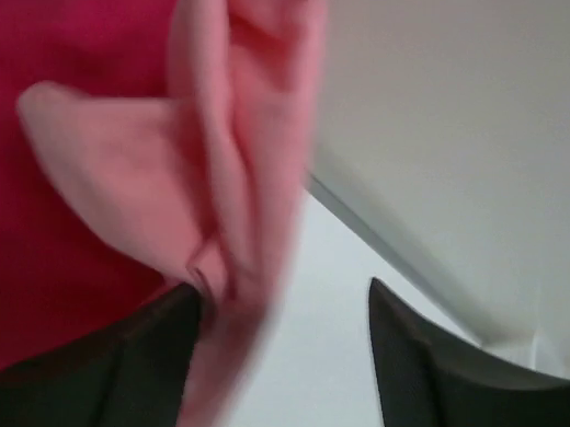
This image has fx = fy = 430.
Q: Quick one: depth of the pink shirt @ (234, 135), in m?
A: 0.146
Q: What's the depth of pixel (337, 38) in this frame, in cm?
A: 29.7
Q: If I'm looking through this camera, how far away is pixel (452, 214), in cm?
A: 45.8
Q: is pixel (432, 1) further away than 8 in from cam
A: yes
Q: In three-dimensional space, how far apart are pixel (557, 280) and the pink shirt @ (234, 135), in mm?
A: 537
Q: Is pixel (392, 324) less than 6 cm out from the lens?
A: no
